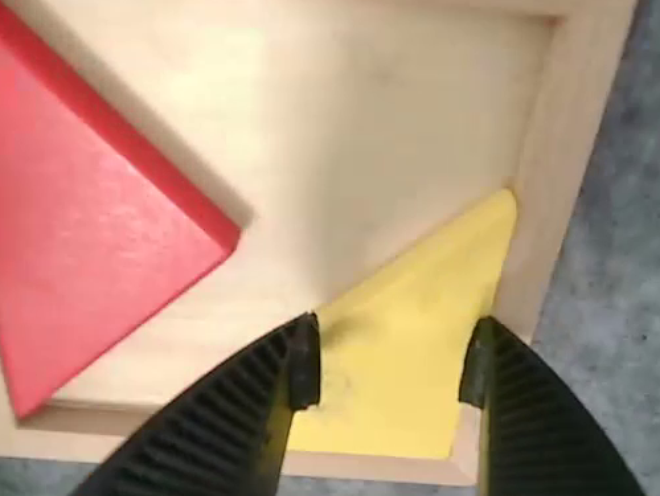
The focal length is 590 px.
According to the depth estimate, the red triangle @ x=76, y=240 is 0.123m from the camera.
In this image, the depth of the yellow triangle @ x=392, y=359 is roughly 0.135m.
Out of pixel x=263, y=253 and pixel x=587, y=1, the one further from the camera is pixel x=263, y=253.
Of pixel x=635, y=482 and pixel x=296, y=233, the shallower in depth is pixel x=635, y=482.
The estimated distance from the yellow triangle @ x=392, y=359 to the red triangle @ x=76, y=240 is 0.071m.
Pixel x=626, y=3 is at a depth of 0.097m.
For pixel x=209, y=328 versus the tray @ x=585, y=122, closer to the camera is the tray @ x=585, y=122.
